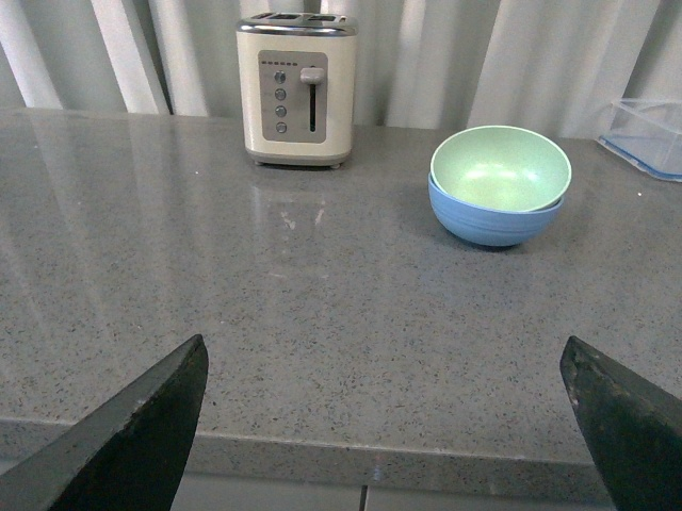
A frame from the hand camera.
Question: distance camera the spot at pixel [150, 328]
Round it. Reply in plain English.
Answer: The z-distance from the camera to the spot at pixel [150, 328] is 0.32 metres.

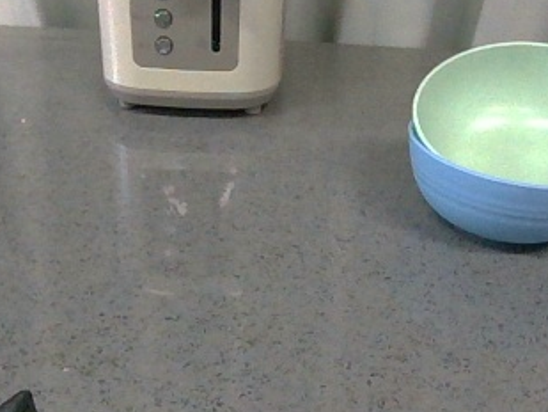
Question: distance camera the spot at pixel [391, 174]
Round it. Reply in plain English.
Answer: The z-distance from the camera to the spot at pixel [391, 174] is 0.53 metres.

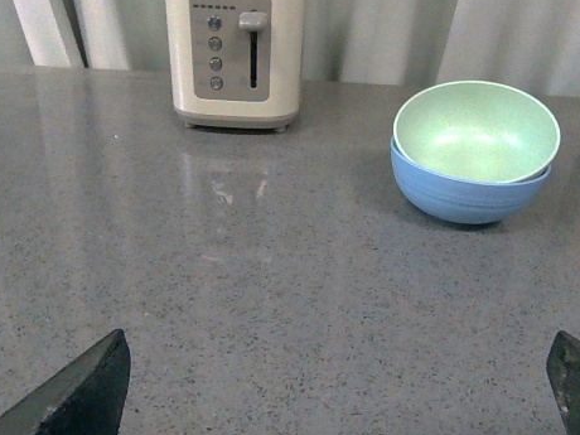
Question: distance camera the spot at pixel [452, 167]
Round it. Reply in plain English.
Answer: The z-distance from the camera to the spot at pixel [452, 167] is 0.46 metres.

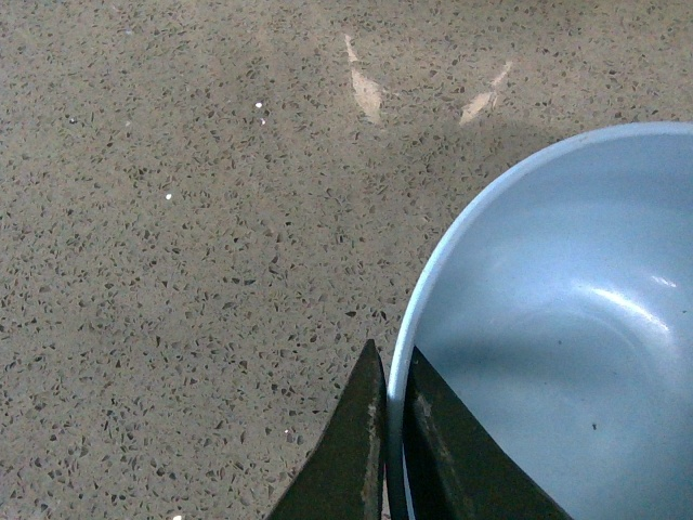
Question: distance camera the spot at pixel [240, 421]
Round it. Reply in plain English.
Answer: The z-distance from the camera to the spot at pixel [240, 421] is 0.15 metres.

